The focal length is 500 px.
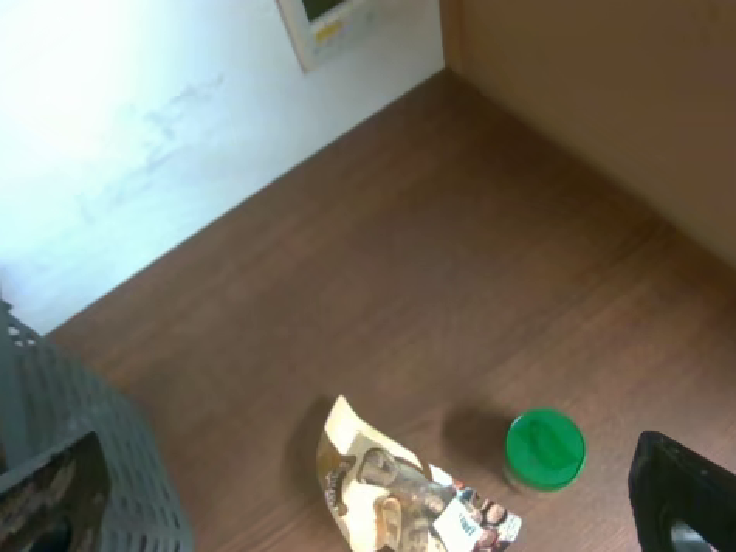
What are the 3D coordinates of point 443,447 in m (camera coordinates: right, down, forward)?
(0.079, 0.177, 0.519)

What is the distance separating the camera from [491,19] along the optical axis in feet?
2.107

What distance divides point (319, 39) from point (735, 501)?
0.661 metres

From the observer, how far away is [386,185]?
2.308ft

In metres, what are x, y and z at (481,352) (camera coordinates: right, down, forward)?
(0.127, 0.086, 0.561)

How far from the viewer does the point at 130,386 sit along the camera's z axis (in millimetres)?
625

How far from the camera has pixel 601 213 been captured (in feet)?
2.024

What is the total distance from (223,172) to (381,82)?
0.266m

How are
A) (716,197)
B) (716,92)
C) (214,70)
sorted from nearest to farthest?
(716,92) → (716,197) → (214,70)

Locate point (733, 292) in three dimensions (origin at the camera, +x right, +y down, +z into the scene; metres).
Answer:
(0.398, 0.018, 0.537)

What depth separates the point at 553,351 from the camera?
546 millimetres

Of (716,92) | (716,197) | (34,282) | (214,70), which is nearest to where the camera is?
(716,92)

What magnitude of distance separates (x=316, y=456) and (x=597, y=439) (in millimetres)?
279

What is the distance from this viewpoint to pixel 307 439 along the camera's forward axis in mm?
551

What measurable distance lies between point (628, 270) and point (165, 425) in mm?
568

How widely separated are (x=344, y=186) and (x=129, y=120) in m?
0.285

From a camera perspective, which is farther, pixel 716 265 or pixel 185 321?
pixel 185 321

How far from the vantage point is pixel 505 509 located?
0.469 m

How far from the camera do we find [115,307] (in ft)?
2.264

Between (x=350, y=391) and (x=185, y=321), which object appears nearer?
(x=350, y=391)

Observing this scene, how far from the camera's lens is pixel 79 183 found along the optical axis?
0.578m

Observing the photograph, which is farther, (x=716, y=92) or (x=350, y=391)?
(x=350, y=391)

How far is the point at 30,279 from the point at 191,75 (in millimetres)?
325
